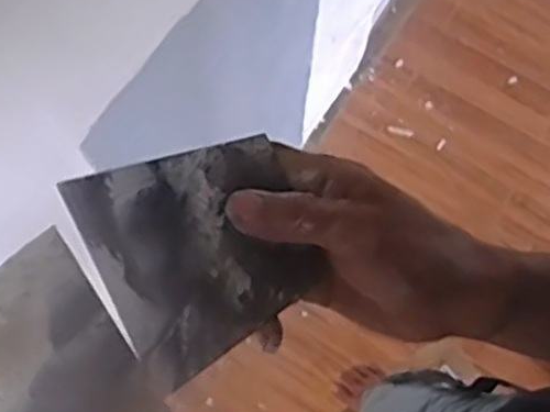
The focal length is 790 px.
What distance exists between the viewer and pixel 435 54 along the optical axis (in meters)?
2.143

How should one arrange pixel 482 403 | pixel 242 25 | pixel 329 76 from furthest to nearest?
pixel 329 76 > pixel 242 25 > pixel 482 403

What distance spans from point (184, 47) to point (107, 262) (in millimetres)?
814

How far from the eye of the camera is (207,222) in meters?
0.361

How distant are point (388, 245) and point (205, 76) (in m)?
0.862

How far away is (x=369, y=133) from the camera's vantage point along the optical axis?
2034mm

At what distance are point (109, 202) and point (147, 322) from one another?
0.054 meters

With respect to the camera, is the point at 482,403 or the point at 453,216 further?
the point at 453,216

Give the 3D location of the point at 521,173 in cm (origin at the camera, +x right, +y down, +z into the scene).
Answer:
(63.9, -8.6, 204.2)

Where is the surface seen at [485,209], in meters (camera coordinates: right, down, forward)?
(0.534, 0.008, 1.997)

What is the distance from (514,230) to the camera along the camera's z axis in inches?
78.20

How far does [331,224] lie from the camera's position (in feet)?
1.129

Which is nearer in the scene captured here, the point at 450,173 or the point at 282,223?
the point at 282,223

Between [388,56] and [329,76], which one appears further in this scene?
[388,56]

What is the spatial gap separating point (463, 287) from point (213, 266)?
0.113m

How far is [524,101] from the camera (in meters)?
2.127

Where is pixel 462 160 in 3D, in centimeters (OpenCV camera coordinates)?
(48.5, -11.7, 204.4)

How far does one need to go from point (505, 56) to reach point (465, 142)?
0.295 metres

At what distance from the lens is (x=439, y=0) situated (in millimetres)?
2201

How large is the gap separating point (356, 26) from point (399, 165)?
1.180ft

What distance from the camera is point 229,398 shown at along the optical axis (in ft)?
5.994

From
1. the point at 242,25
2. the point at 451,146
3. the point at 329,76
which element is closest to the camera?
the point at 242,25

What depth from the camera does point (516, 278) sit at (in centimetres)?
36.3
